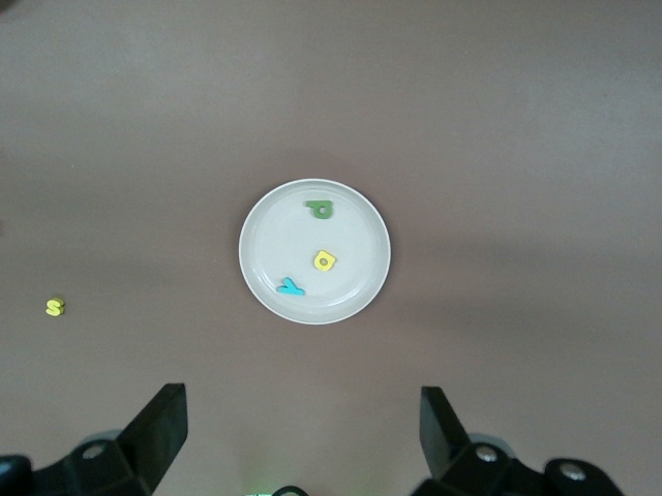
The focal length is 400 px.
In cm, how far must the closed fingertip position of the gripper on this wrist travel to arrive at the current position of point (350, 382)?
46.1

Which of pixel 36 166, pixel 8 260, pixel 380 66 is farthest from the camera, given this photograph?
pixel 8 260

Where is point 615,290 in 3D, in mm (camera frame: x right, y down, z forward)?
(392, 57, 551)

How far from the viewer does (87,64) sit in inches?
19.53

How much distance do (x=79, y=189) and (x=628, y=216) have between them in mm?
736

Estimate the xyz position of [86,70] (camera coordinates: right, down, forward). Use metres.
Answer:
(-0.311, -0.225, 0.498)

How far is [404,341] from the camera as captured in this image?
1.904ft

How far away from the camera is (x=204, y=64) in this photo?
0.49 metres

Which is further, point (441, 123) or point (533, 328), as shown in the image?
point (533, 328)

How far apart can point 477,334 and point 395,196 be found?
0.23m

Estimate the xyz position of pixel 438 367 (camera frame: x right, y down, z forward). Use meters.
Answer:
(0.154, 0.174, 0.589)

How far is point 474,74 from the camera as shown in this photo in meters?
0.49

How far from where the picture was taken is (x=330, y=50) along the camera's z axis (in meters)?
0.48

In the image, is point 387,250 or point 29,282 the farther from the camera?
point 29,282

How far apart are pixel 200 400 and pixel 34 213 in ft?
1.18

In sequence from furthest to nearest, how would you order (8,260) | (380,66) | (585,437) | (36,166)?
1. (585,437)
2. (8,260)
3. (36,166)
4. (380,66)

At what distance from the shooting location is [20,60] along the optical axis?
19.58 inches

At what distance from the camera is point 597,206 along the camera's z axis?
20.56 inches

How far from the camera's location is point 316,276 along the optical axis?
1.823ft

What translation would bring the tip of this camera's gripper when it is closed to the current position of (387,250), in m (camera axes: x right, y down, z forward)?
(0.081, -0.059, 0.360)

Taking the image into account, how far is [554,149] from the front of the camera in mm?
505

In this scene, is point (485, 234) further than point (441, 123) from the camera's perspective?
Yes

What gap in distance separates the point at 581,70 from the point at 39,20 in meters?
0.66

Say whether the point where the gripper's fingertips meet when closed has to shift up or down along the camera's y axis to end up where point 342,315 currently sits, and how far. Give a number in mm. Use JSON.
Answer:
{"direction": "down", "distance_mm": 32}

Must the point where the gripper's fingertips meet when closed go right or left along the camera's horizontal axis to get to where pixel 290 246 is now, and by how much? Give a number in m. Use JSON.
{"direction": "left", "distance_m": 0.048}

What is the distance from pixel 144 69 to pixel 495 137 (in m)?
0.45

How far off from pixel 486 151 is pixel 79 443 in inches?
30.20
